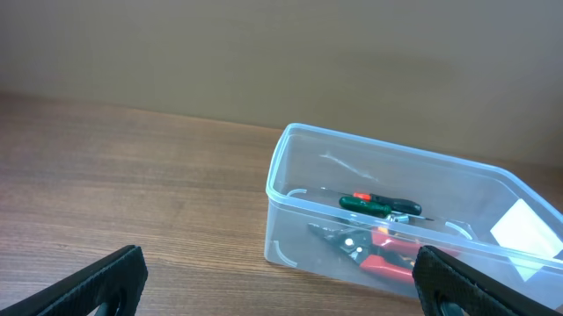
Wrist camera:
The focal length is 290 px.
Input: How far in the gripper's pointing direction does the pliers near column 383, row 254 lie beyond the fingertips? Answer in a sentence.
Output: The forward distance from the fingertips along the tool axis to the pliers near column 383, row 254 is 144 mm.
Input: The white label near column 522, row 233: still ahead of the fingertips after they advance 440 mm in the direction they face?
Output: no
Input: What's the sideways correction so the jaws line up with the white label near column 522, row 233? Answer in a sentence.
Output: Laterally, the white label near column 522, row 233 lies away from the gripper tips by 294 mm to the right.
Input: Is the pliers near column 383, row 254 on the left or right of the gripper as seen in the photo? Answer in a sentence.
Output: To reach the pliers near column 383, row 254, the hand has to go right.
